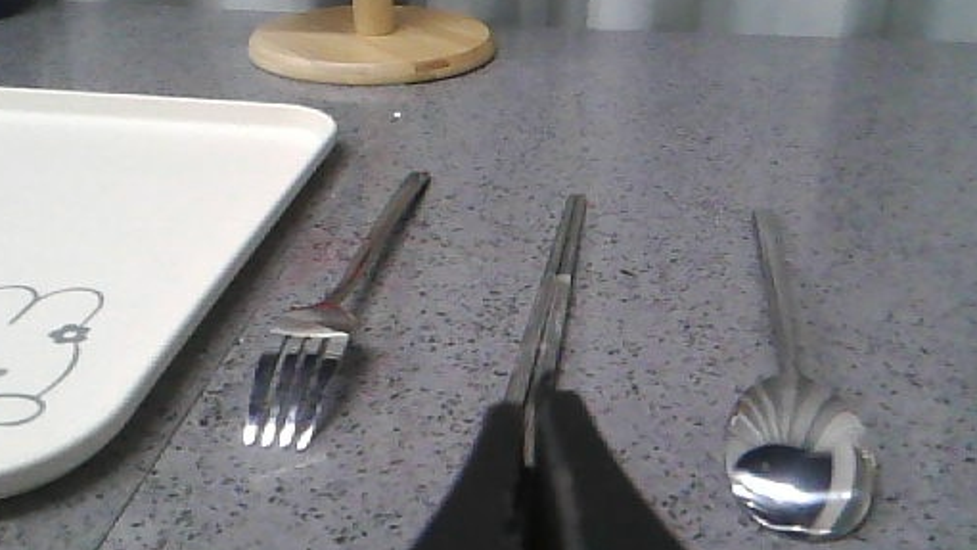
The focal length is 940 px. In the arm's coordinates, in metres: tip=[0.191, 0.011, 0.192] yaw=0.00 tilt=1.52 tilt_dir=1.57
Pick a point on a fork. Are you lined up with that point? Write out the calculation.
Fork: at (292, 376)
Going straight down, the gripper lands: below the image
Gap right in the image ≈ -0.069 m
Gap up in the image ≈ 0.136 m
Image right, in the arm's axes = (cos(yaw), sin(yaw)) = (cos(0.00), sin(0.00)) = (1.000, 0.000)
Image up, in the arm's axes = (-sin(yaw), cos(yaw)) = (0.000, 1.000)
Move = gap right · image right + gap up · image up = -0.069 · (1.000, 0.000) + 0.136 · (0.000, 1.000) = (-0.069, 0.136) m
New position = tip + move = (0.191, 0.011) + (-0.069, 0.136) = (0.122, 0.147) m
Distance to move = √((-0.069)² + 0.136²) = 0.153 m
Lined up (within 0.02 m)? 0.153 ≥ 0.02, so no
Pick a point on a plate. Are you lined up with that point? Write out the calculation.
Plate: at (85, 223)
Going straight down, the gripper lands: below the image
Gap right in the image ≈ -0.169 m
Gap up in the image ≈ 0.236 m
Image right, in the arm's axes = (cos(yaw), sin(yaw)) = (cos(0.00), sin(0.00)) = (1.000, 0.000)
Image up, in the arm's axes = (-sin(yaw), cos(yaw)) = (0.000, 1.000)
Move = gap right · image right + gap up · image up = -0.169 · (1.000, 0.000) + 0.236 · (0.000, 1.000) = (-0.169, 0.236) m
New position = tip + move = (0.191, 0.011) + (-0.169, 0.236) = (0.022, 0.247) m
Distance to move = √((-0.169)² + 0.236²) = 0.290 m
Lined up (within 0.02 m)? 0.290 ≥ 0.02, so no
